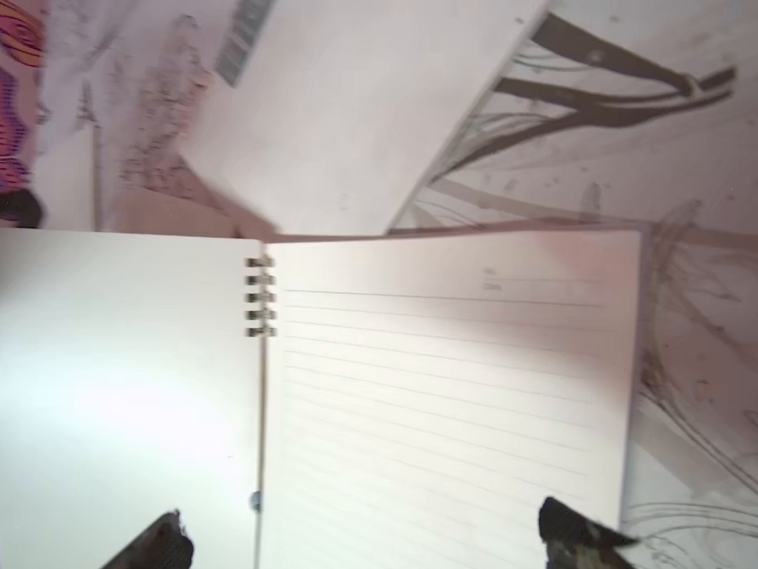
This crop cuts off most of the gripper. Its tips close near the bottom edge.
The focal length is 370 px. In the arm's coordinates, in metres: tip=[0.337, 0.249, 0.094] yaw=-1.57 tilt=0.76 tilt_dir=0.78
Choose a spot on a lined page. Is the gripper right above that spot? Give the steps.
Lined page: at (451, 351)
Spot straight below the gripper: (470, 455)
Offset right in the picture ≈ -0.008 m
Offset up in the picture ≈ 0.042 m
Picture right, in the arm's axes = (cos(yaw), sin(yaw)) = (cos(-1.57), sin(-1.57)) = (0.001, -1.000)
Picture up, in the arm's axes = (-sin(yaw), cos(yaw)) = (1.000, 0.001)
Move = offset right · picture right + offset up · picture up = -0.008 · (0.001, -1.000) + 0.042 · (1.000, 0.001) = (0.042, 0.008) m
New position = tip + move = (0.337, 0.249) + (0.042, 0.008) = (0.379, 0.257) m
Length of the move = √(0.042² + 0.008²) = 0.043 m
Lined up (within 0.02 m)? 0.043 ≥ 0.02, so no
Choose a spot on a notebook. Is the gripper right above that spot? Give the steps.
Notebook: at (355, 400)
Spot straight below the gripper: (470, 455)
Offset right in the picture ≈ -0.061 m
Offset up in the picture ≈ 0.017 m
Picture right, in the arm's axes = (cos(yaw), sin(yaw)) = (cos(-1.57), sin(-1.57)) = (0.001, -1.000)
Picture up, in the arm's axes = (-sin(yaw), cos(yaw)) = (1.000, 0.001)
Move = offset right · picture right + offset up · picture up = -0.061 · (0.001, -1.000) + 0.017 · (1.000, 0.001) = (0.017, 0.061) m
New position = tip + move = (0.337, 0.249) + (0.017, 0.061) = (0.354, 0.310) m
Length of the move = √(0.017² + 0.061²) = 0.063 m
Lined up (within 0.02 m)? 0.063 ≥ 0.02, so no
